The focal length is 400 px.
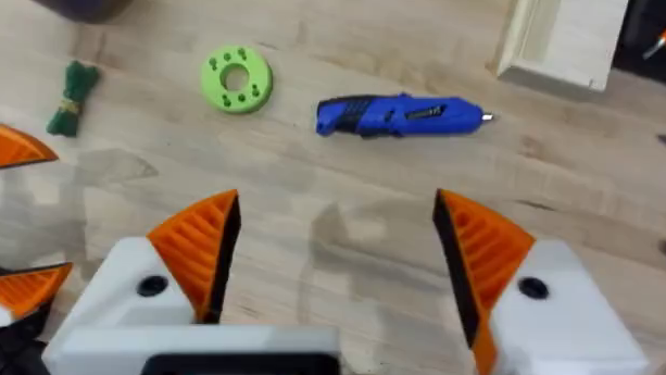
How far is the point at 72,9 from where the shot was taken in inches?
19.13

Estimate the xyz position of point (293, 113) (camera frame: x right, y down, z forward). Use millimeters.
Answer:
(-51, -97, 519)

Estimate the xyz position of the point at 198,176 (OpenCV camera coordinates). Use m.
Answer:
(-0.175, -0.014, 0.516)

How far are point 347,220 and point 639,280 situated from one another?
372mm

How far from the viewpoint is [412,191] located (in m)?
0.510

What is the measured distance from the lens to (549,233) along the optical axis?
50.4 cm

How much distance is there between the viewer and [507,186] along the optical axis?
509 mm

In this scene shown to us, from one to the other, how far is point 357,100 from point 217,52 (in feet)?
0.625

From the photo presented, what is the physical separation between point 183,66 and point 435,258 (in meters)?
0.413

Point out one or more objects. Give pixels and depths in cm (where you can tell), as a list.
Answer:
- dark green vegetable (72, 96): 50.4 cm
- blue screwdriver (399, 113): 47.6 cm
- lime-green ring disc (238, 78)

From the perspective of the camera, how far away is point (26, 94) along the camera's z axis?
52.4 centimetres

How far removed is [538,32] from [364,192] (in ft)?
0.938

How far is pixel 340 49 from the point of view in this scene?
523 millimetres

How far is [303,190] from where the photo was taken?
1.682ft

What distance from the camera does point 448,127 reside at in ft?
1.574
